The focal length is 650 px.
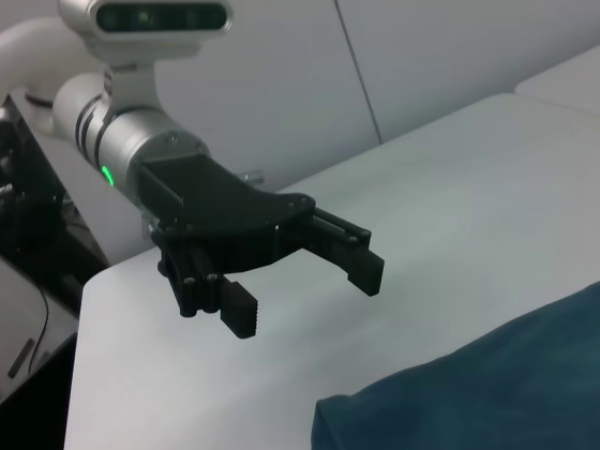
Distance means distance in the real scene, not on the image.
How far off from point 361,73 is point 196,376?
1.632 feet

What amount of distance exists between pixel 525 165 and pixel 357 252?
0.355 meters

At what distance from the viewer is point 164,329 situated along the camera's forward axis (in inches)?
24.75

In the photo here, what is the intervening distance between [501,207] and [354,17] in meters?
0.372

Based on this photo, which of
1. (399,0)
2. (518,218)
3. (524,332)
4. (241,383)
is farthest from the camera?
(399,0)

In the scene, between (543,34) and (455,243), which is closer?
(455,243)

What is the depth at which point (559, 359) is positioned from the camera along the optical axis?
0.394 m

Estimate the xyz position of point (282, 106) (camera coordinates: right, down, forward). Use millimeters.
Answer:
(-23, -158, 869)

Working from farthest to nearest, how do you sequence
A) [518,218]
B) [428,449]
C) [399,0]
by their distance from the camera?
[399,0]
[518,218]
[428,449]

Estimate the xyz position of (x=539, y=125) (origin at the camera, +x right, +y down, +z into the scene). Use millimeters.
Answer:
(266, -110, 722)

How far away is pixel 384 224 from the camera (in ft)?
2.155

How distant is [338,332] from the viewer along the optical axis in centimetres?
51.6

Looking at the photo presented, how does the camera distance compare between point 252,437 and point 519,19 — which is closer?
point 252,437

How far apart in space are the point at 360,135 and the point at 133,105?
50.6 cm

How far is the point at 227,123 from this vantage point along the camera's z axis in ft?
2.832

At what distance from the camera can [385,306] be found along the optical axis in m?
0.523

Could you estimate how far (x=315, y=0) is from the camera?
82.6cm

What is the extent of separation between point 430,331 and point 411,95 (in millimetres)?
497

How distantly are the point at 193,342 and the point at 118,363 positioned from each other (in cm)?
7.7

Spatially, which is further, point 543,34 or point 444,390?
point 543,34

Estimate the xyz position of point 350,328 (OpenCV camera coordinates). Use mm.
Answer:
(41, 82, 514)

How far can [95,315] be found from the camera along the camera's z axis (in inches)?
28.16

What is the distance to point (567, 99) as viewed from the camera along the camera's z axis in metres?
0.755
